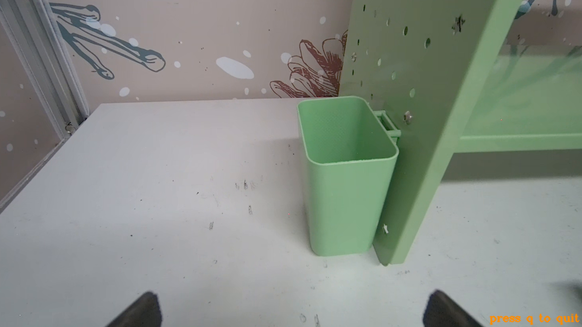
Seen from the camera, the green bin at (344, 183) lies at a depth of 7 inches.
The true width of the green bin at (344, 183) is 2 inches.
